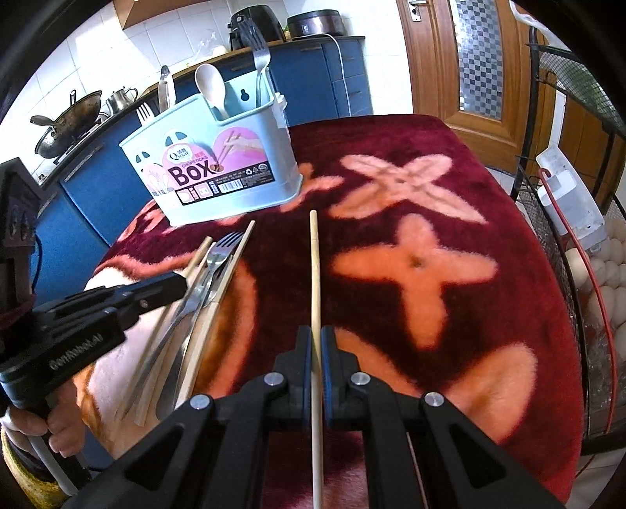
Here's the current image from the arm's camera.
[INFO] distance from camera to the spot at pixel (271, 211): 24 cm
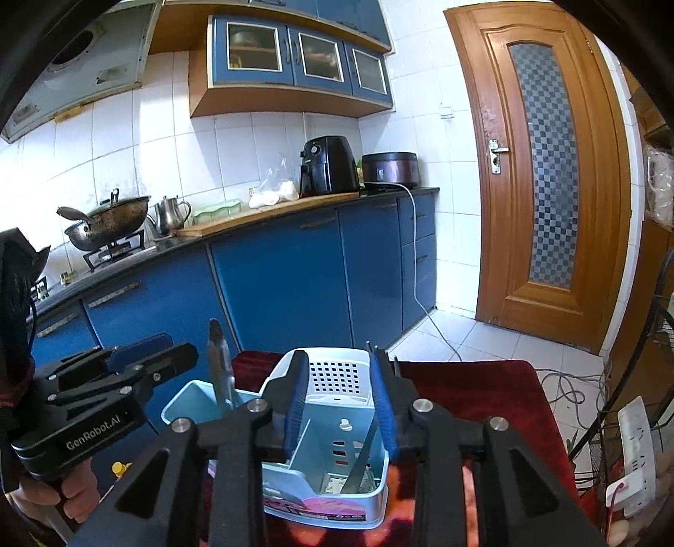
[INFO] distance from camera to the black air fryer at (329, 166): 102 cm
